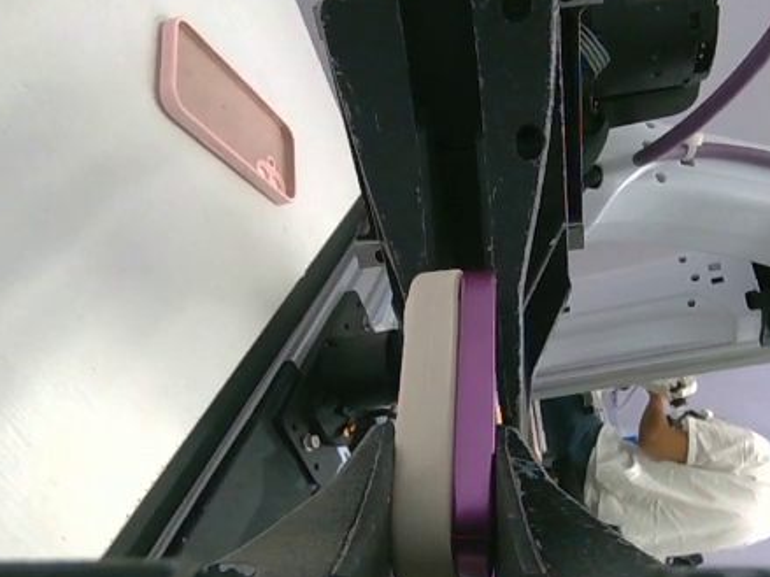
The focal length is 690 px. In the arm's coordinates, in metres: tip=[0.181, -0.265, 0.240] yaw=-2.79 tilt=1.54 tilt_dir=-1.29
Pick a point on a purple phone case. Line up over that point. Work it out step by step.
Purple phone case: at (474, 435)
Going straight down, the gripper lands: left of the image
Error right in the image ~ -0.014 m (as if seen from straight overhead; perspective puts the point's pixel right of the landing spot)
Error up in the image ~ -0.007 m
Image right, in the arm's axes = (cos(yaw), sin(yaw)) = (cos(-2.79), sin(-2.79)) = (-0.939, -0.344)
Image up, in the arm's axes = (-sin(yaw), cos(yaw)) = (0.344, -0.939)
Move = error right * image right + error up * image up = -0.014 * (-0.939, -0.344) + (-0.007) * (0.344, -0.939) = (0.011, 0.011) m
Goal = tip + move = (0.181, -0.265) + (0.011, 0.011) = (0.192, -0.254) m
Distance to move = sqrt(0.011**2 + 0.011**2) = 0.016 m
Lined up already (within 0.02 m)? 0.016 < 0.02, so yes
